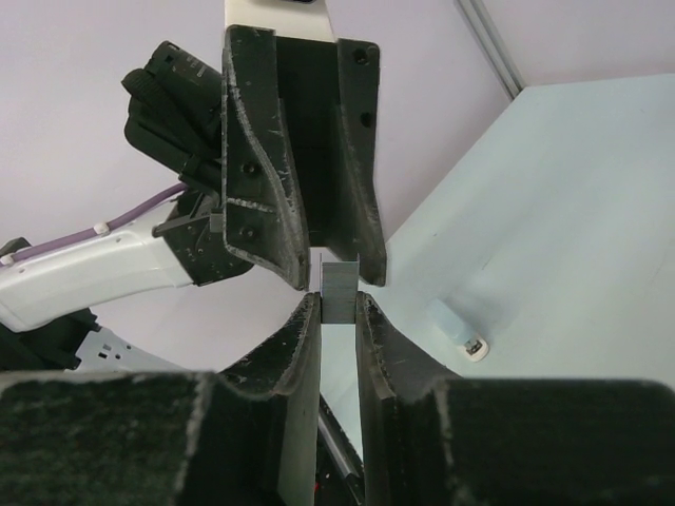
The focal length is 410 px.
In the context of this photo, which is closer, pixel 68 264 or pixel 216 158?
pixel 216 158

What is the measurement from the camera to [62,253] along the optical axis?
338 millimetres

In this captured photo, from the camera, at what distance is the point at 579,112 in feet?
2.267

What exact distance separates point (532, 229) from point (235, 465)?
619mm

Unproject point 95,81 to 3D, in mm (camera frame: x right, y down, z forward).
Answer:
(-367, -260, 606)

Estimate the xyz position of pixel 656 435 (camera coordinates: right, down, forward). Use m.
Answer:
(0.024, 0.014, 0.031)

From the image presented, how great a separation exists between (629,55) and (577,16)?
0.322 ft

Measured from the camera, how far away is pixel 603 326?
0.429 meters

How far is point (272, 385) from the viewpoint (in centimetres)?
7.0

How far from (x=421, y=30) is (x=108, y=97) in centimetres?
55.1

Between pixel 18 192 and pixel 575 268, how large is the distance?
0.784m

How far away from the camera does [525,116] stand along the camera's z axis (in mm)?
793

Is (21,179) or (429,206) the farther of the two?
(429,206)

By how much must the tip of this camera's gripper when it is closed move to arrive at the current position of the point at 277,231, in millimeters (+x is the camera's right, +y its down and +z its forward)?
(-27, -28, 33)

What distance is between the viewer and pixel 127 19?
599mm

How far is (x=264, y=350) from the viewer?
0.092 m

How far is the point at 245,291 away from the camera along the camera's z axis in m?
0.772

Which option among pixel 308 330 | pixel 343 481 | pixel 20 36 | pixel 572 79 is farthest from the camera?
pixel 572 79

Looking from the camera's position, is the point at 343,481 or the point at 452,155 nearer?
the point at 343,481

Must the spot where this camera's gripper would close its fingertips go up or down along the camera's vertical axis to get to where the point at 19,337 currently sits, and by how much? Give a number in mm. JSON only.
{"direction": "down", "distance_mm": 56}

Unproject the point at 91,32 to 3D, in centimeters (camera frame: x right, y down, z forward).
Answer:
(-36.3, -32.4, 58.9)

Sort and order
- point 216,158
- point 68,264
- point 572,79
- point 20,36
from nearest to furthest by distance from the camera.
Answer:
point 216,158
point 68,264
point 20,36
point 572,79

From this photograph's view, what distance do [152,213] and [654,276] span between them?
1.633ft

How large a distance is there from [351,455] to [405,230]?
0.430 m

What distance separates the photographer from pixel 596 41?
0.639 m

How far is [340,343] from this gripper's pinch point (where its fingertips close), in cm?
56.1

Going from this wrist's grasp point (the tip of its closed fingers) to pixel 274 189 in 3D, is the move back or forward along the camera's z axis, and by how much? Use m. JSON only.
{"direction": "forward", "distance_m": 0.028}
